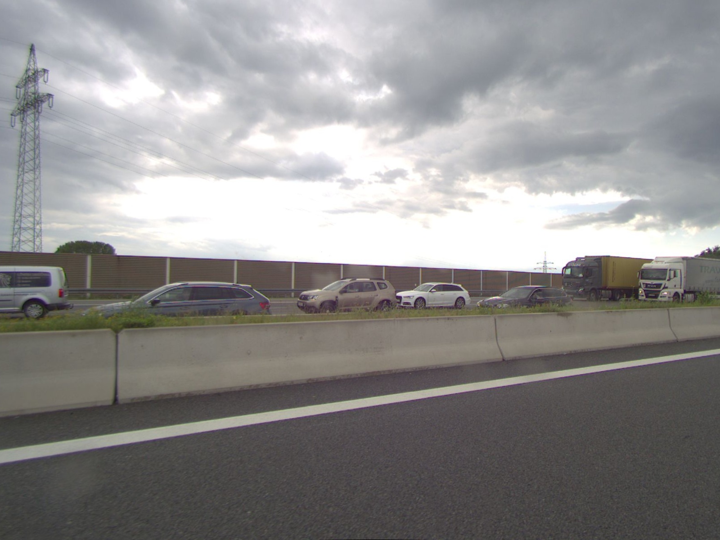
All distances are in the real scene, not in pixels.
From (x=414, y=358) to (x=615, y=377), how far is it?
117 inches

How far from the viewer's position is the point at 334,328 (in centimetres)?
648

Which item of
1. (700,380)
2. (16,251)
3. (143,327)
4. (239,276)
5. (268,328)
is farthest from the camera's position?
(239,276)

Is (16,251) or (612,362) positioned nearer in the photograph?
(612,362)

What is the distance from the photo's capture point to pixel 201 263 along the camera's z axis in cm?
3514

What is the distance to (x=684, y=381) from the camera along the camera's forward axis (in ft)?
20.7

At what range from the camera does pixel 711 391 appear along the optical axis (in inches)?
224

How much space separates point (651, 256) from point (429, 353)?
1810 inches

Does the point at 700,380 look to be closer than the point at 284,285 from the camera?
Yes

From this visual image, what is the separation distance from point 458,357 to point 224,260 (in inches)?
1229

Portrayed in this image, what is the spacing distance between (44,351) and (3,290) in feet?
46.3

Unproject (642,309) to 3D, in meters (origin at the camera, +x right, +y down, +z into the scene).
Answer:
(6.83, 0.92, 10.44)

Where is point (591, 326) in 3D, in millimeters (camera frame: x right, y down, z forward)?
(5001, 1168, 9390)

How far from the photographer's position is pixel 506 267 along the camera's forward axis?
56.3 meters

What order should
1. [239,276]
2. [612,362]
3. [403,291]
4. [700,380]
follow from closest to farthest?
[700,380]
[612,362]
[403,291]
[239,276]

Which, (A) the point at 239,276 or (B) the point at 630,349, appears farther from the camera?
(A) the point at 239,276

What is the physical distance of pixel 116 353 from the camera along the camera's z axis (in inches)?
201

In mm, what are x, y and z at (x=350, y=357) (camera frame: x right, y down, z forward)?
(-135, 1240, 6500)

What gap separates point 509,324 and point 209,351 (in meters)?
5.37

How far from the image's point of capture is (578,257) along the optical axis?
3946 cm

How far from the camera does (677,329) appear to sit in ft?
36.1

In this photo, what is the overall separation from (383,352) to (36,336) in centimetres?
431

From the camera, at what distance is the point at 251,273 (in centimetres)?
3703
